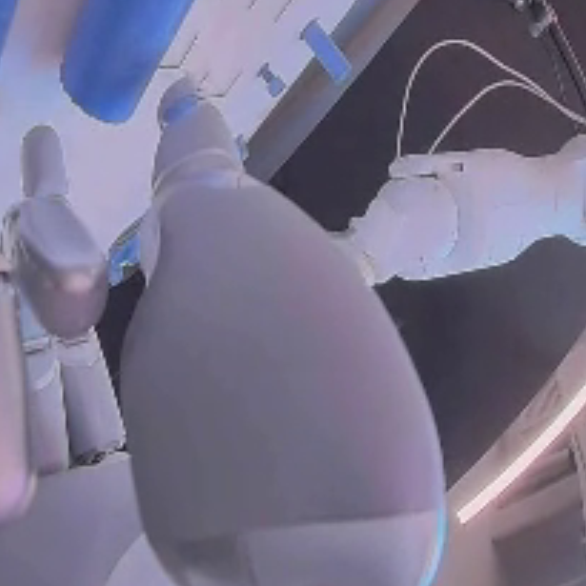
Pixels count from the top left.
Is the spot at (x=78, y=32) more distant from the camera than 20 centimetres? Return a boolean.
False
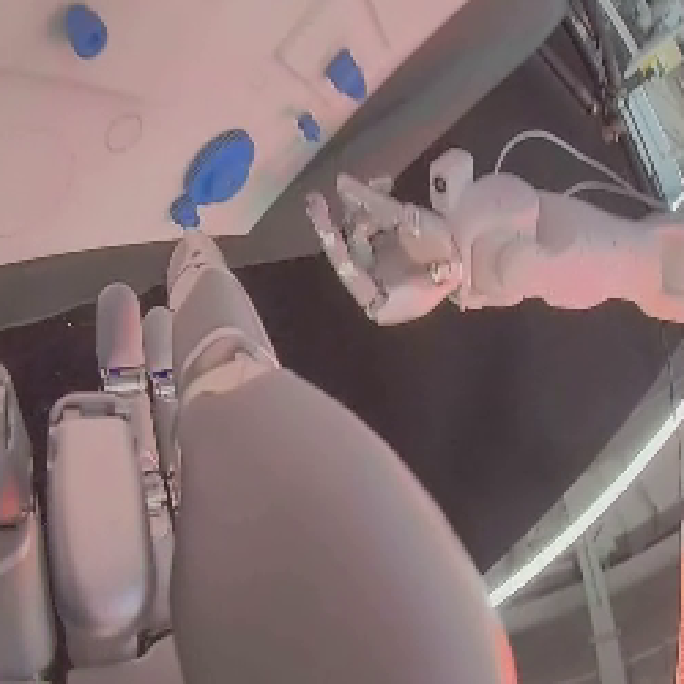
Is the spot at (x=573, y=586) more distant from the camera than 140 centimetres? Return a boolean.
True
